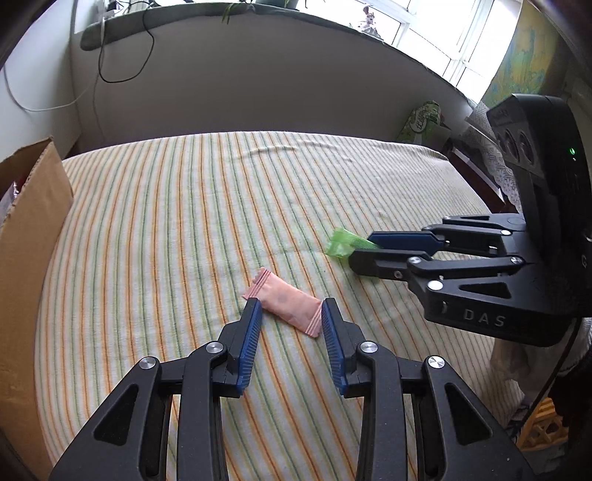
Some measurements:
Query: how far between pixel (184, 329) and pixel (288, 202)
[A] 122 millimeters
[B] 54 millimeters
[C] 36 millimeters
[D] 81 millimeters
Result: [A] 122 millimeters
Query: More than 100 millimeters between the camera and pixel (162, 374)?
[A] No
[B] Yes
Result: [A] No
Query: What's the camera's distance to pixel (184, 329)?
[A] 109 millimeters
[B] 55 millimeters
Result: [A] 109 millimeters
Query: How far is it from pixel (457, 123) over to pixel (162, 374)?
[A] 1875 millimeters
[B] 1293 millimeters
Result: [B] 1293 millimeters
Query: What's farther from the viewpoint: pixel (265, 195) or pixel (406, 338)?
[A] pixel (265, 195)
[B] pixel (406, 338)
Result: [A] pixel (265, 195)
